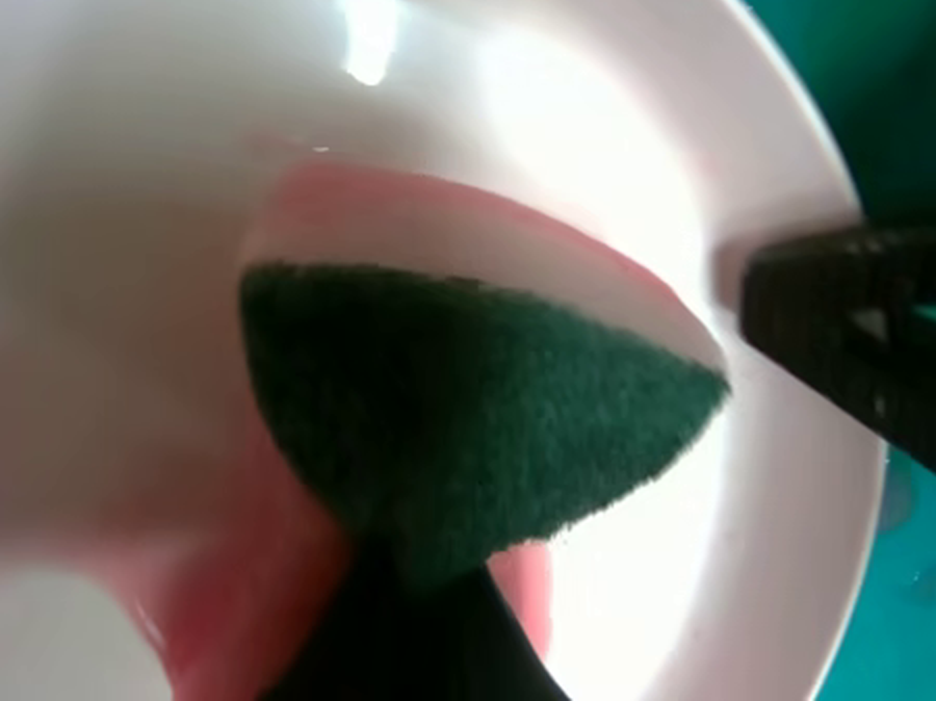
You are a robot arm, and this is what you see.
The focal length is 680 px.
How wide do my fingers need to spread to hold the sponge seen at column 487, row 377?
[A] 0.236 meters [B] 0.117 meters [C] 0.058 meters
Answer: C
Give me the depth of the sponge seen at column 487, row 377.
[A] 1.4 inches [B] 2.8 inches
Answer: B
